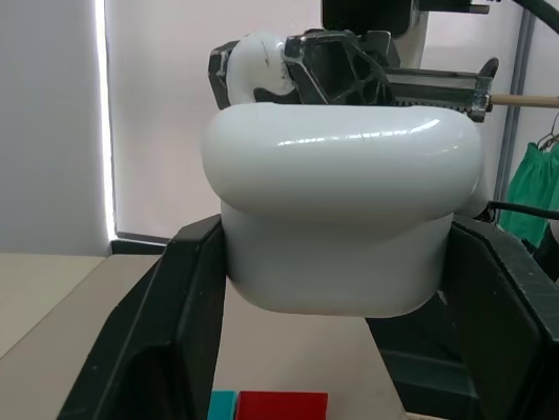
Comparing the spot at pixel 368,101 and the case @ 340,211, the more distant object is the spot at pixel 368,101.
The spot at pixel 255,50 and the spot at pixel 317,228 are 5.0 centimeters apart.
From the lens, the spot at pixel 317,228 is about 8.5 centimeters away.
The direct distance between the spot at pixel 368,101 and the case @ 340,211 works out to 7.0 centimeters.
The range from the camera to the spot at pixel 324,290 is 9.0 centimeters.
